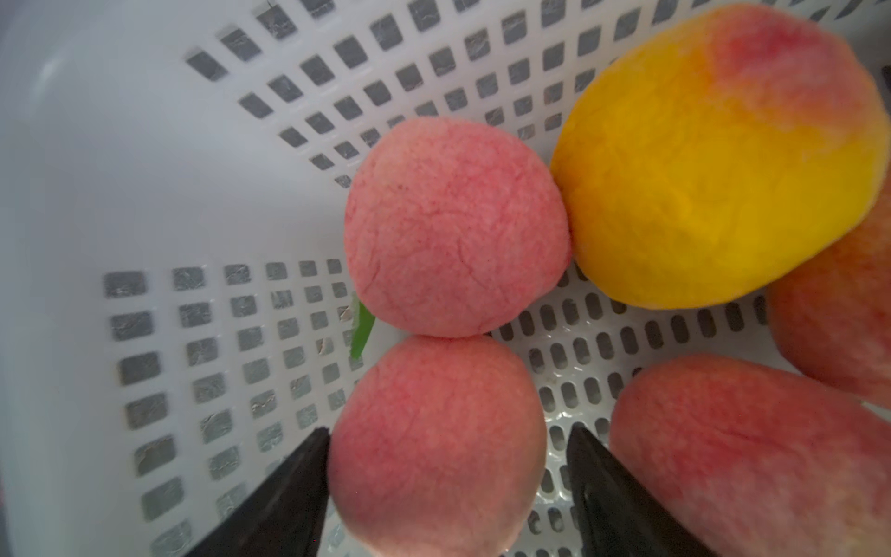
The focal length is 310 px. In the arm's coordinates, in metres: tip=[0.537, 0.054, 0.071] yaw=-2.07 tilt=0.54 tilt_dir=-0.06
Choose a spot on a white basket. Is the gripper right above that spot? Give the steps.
White basket: at (156, 180)
Going straight down, the gripper lands at: (449, 449)
Gap right in the image ~ -0.077 m
Gap up in the image ~ 0.073 m
Image right, in the arm's axes = (cos(yaw), sin(yaw)) = (cos(-2.07), sin(-2.07)) = (-0.479, -0.878)
Image up, in the arm's axes = (-sin(yaw), cos(yaw)) = (0.878, -0.479)
Move = gap right * image right + gap up * image up = -0.077 * (-0.479, -0.878) + 0.073 * (0.878, -0.479) = (0.101, 0.033) m
Target = tip + move = (0.537, 0.054) + (0.101, 0.033) = (0.638, 0.087) m
Length of the move = sqrt(0.101**2 + 0.033**2) = 0.106 m
Lined up (within 0.02 m)? 0.106 >= 0.02, so no
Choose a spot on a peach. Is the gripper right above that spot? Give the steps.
Peach: at (441, 445)
Going straight down, the gripper lands at: (449, 449)
Gap right in the image ~ 0.002 m
Gap up in the image ~ 0.010 m
Image right, in the arm's axes = (cos(yaw), sin(yaw)) = (cos(-2.07), sin(-2.07)) = (-0.479, -0.878)
Image up, in the arm's axes = (-sin(yaw), cos(yaw)) = (0.878, -0.479)
Move = gap right * image right + gap up * image up = 0.002 * (-0.479, -0.878) + 0.010 * (0.878, -0.479) = (0.008, -0.007) m
Target = tip + move = (0.537, 0.054) + (0.008, -0.007) = (0.545, 0.047) m
Length of the move = sqrt(0.008**2 + (-0.007)**2) = 0.011 m
Lined up (within 0.02 m)? 0.011 < 0.02, so yes
